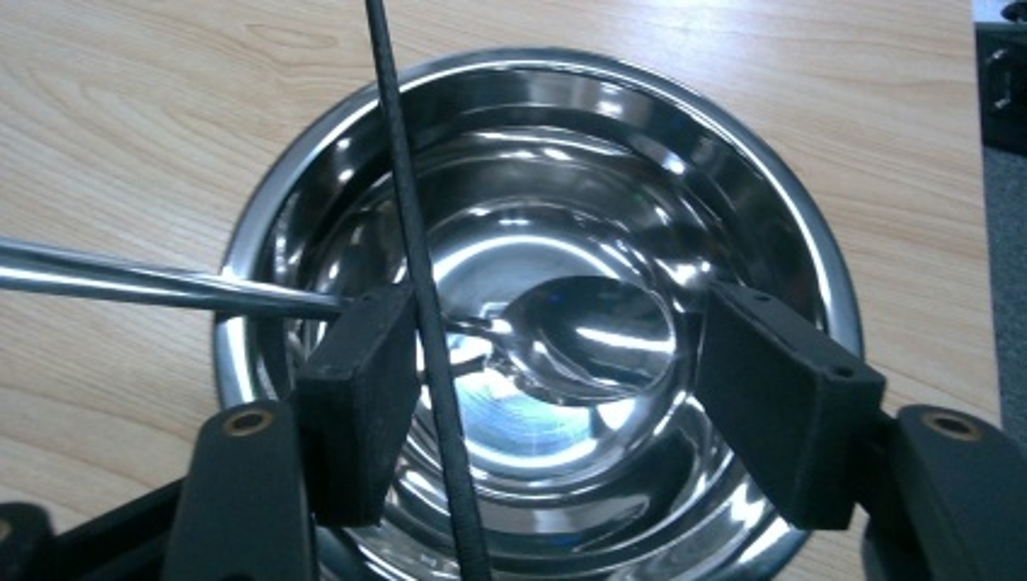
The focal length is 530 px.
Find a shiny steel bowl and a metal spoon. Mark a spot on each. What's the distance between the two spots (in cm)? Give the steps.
Shiny steel bowl: at (594, 175), depth ~ 15.5 cm
Metal spoon: at (580, 337), depth ~ 14.6 cm
Gap in the image plane ~ 4.7 cm
Depth gap = 15.5 - 14.6 = 0.9 cm
Distance = sqrt(gap in the image plane**2 + depth gap**2) = sqrt(4.7**2 + 0.9**2) = 4.8 cm
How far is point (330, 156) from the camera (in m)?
0.125
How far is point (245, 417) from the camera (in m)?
0.065
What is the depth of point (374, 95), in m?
0.130
